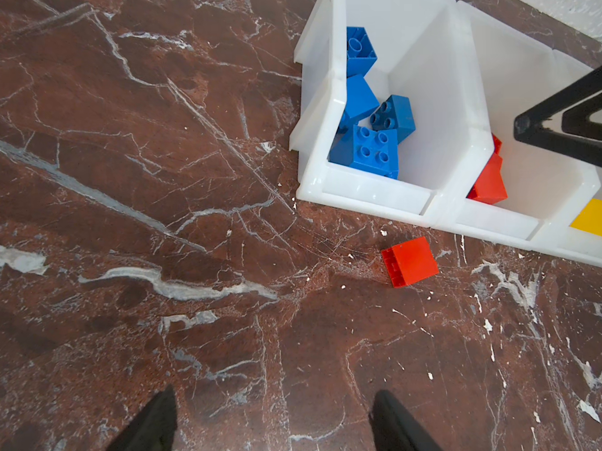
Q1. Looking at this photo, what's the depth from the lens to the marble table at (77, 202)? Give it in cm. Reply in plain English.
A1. The image puts the marble table at (77, 202) at a depth of 18.3 centimetres.

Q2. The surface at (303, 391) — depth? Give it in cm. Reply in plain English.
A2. From where the picture was taken, the surface at (303, 391) is about 20.6 centimetres away.

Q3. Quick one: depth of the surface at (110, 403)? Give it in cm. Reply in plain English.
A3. The surface at (110, 403) lies at roughly 16.0 centimetres from the camera.

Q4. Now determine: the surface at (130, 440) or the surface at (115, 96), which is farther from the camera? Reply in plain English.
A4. Given the surface at (130, 440) and the surface at (115, 96), the farther one from the lens is the surface at (115, 96).

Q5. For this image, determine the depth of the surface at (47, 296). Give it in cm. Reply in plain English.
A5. Along the camera's viewing axis, the surface at (47, 296) is 16.2 centimetres out.

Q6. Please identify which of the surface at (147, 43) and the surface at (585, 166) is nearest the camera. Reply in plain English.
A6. Of the surface at (147, 43) and the surface at (585, 166), nearest the camera position is the surface at (147, 43).

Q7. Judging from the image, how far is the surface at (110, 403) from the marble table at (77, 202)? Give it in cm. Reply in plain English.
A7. The 3D distance between the surface at (110, 403) and the marble table at (77, 202) comes to 11.6 centimetres.

